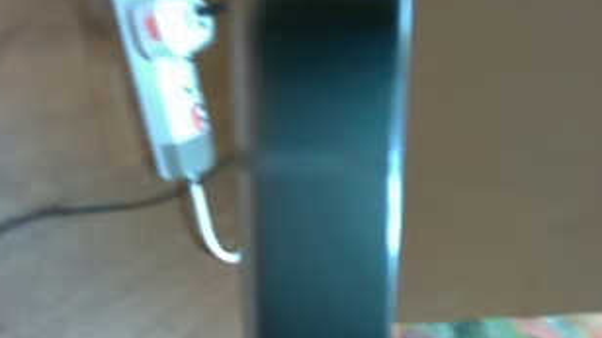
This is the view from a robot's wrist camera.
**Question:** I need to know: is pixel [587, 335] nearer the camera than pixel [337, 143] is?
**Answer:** No

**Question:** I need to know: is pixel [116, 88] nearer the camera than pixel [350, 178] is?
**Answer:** No

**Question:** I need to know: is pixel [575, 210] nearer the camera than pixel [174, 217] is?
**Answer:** No

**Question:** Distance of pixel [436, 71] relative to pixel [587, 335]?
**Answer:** ~202.9 cm

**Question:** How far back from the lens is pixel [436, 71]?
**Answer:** About 83.4 cm.

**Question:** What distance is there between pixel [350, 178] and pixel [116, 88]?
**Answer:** About 48.4 cm, straight-line.

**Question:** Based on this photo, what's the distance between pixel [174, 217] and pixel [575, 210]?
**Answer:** They're about 54.1 cm apart.

